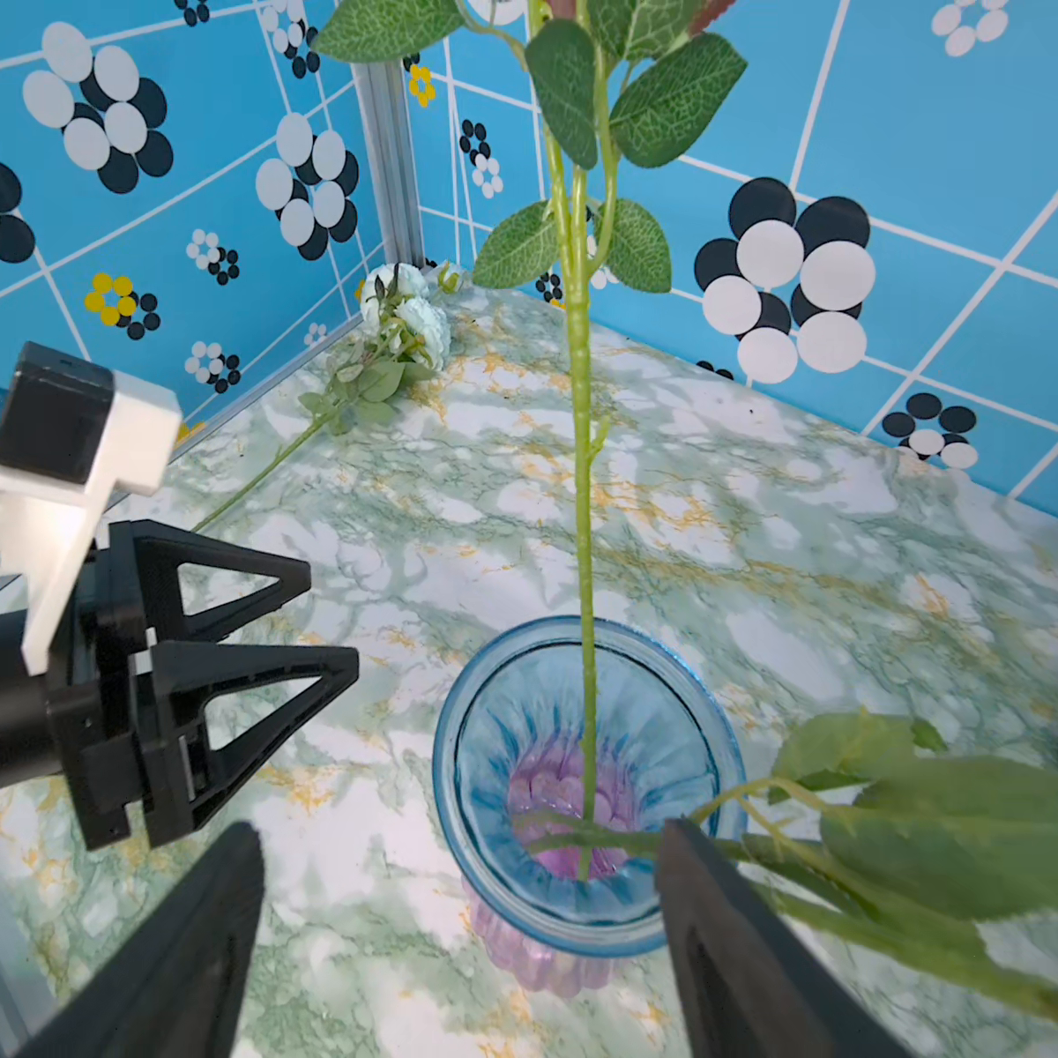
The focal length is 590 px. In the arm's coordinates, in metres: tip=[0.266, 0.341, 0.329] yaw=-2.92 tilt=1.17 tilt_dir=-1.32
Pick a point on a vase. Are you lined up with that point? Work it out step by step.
Vase: at (555, 923)
Spot straight below the gripper: (482, 1002)
Error right in the picture ≈ 0.025 m
Error up in the picture ≈ 0.005 m
Picture right, in the arm's axes = (cos(yaw), sin(yaw)) = (cos(-2.92), sin(-2.92)) = (-0.976, -0.220)
Picture up, in the arm's axes = (-sin(yaw), cos(yaw)) = (0.220, -0.976)
Move = error right × picture right + error up × picture up = 0.025 × (-0.976, -0.220) + 0.005 × (0.220, -0.976) = (-0.023, -0.010) m
Target = tip + move = (0.266, 0.341) + (-0.023, -0.010) = (0.243, 0.331) m
Length of the move = √((-0.023)² + (-0.010)²) = 0.025 m
Lined up (within 0.02 m)? 0.025 ≥ 0.02, so no
